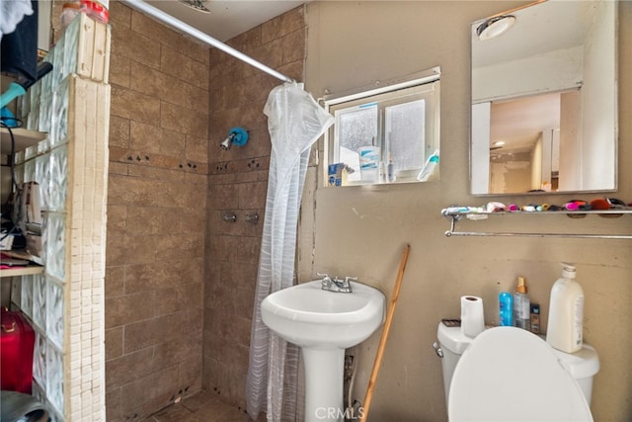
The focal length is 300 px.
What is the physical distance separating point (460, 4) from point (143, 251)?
210cm

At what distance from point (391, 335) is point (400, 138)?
97 centimetres

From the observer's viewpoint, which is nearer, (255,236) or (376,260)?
(376,260)

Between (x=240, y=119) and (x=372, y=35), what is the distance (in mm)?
965

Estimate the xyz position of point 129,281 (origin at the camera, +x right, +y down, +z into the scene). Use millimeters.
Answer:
(-1091, 411, 1779)

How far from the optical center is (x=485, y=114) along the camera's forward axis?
4.14ft

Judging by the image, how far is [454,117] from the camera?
52.2 inches

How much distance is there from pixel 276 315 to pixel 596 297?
116 centimetres

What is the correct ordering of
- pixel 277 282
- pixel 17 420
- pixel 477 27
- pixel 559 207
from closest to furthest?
1. pixel 17 420
2. pixel 559 207
3. pixel 477 27
4. pixel 277 282

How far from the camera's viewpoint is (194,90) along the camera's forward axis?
6.96 ft

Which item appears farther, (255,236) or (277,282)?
(255,236)

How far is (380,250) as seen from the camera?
1488mm

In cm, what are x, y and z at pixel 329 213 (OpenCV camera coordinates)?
(7, 2, 166)

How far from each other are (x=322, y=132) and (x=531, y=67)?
89 cm

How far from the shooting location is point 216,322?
2074 millimetres

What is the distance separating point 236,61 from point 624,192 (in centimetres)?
211

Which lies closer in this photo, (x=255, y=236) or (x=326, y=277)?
(x=326, y=277)

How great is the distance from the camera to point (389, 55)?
1505 mm

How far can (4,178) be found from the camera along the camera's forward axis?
1.24 metres

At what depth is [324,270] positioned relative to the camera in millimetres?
1660

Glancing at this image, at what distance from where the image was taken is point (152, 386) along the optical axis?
1.86 metres

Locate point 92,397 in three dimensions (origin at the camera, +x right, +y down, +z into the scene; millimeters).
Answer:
(-618, 516, 838)

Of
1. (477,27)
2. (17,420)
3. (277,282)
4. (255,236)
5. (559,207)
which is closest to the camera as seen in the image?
(17,420)
